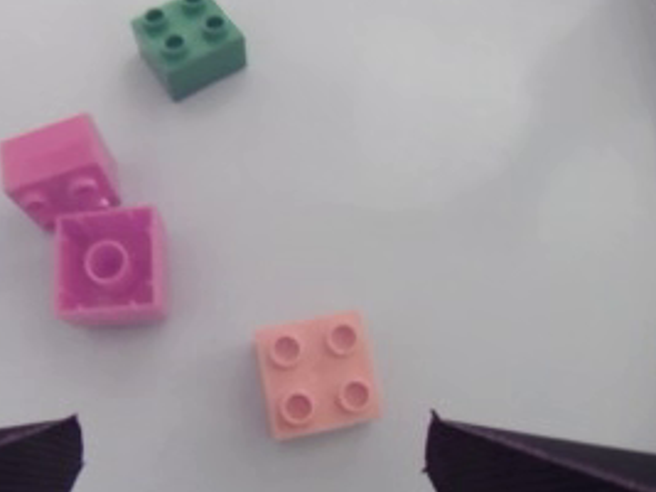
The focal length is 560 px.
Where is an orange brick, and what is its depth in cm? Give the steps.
Location: (318, 375)
Opposite edges: (306, 321), (327, 432)
Apparent size = √((327 − 306)² + (432 − 321)²) = 113 px
True size ≈ 3.2 cm
Distance from the camera = focal length × true size ÷ apparent size = 560 × 3.2 ÷ 113 = 15.9 cm
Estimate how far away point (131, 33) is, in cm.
20.7
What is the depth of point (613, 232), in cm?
18.0
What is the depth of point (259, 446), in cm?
16.7
